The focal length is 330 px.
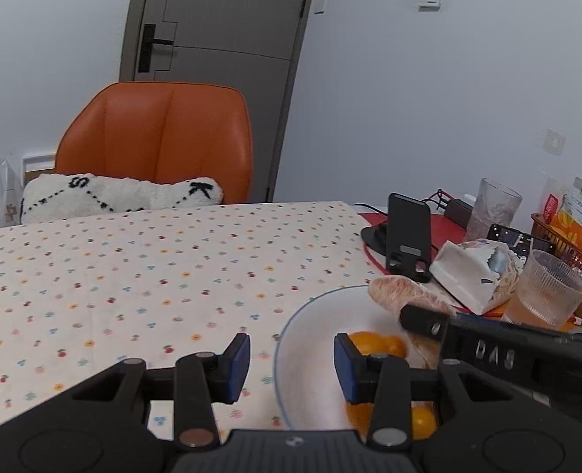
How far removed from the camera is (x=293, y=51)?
1.545 meters

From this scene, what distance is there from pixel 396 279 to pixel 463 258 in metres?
0.167

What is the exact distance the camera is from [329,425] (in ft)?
0.608

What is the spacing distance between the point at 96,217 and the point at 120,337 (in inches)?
8.82

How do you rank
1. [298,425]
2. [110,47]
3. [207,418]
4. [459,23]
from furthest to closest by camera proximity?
[110,47] > [459,23] > [298,425] > [207,418]

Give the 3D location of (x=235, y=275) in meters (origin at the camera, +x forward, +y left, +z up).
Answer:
(0.324, 0.055, -0.038)

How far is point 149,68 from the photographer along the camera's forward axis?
127.8 centimetres

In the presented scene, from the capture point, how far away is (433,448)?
0.050m

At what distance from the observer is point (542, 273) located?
0.269 metres

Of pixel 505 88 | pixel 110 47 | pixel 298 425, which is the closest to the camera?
pixel 298 425

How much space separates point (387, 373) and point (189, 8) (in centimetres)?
165.1

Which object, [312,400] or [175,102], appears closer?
[312,400]

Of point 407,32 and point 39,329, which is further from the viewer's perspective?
point 407,32

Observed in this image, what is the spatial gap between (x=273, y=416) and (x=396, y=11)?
1278mm

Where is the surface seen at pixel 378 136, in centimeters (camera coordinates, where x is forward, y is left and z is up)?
(113.7, -31.7, 36.9)

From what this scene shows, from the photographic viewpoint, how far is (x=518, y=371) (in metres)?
0.102

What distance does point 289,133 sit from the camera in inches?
67.43

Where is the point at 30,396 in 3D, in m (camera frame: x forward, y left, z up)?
(0.153, 0.181, -0.105)

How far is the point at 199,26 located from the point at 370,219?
52.84 inches

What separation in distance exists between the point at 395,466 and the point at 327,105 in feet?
4.895

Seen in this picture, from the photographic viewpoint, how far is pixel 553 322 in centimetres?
27.3

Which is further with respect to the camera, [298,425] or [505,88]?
[505,88]

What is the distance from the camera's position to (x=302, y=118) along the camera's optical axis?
1.577 m
